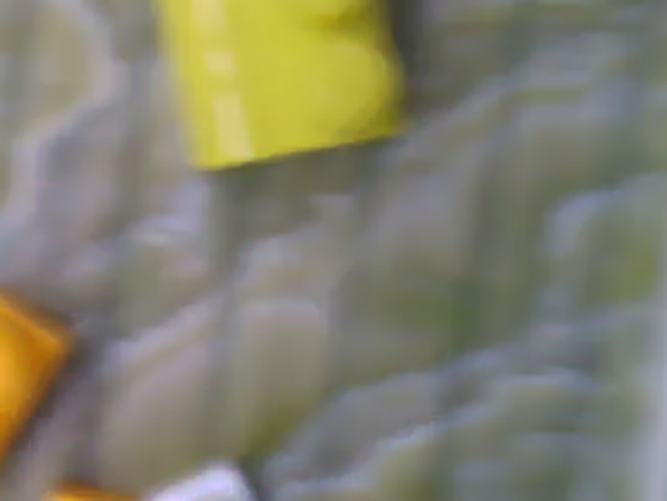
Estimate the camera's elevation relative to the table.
It's 0.339 metres up.
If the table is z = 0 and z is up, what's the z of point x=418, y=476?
Its height is 0.000 metres.
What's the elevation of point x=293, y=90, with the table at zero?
It's 0.033 metres up.
